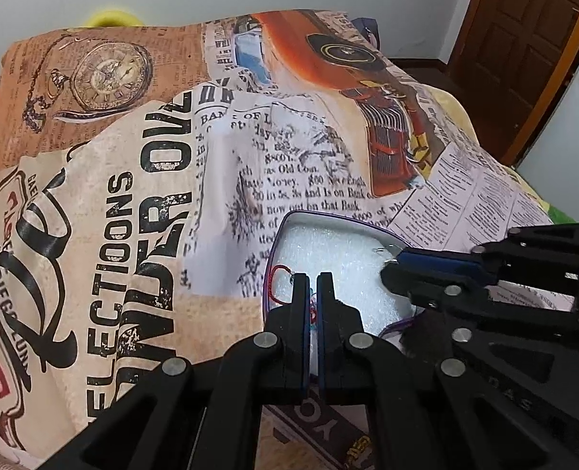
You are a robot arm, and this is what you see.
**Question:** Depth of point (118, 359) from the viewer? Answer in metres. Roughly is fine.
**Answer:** Approx. 0.12 metres

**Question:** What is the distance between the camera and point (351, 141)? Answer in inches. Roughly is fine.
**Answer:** Approx. 10 inches

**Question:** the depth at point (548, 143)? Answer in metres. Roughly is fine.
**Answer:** Approx. 0.78 metres

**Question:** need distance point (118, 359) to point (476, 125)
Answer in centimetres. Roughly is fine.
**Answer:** Approx. 187 centimetres

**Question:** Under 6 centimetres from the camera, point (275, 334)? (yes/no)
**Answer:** No

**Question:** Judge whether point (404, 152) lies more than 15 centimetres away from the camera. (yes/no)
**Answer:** Yes

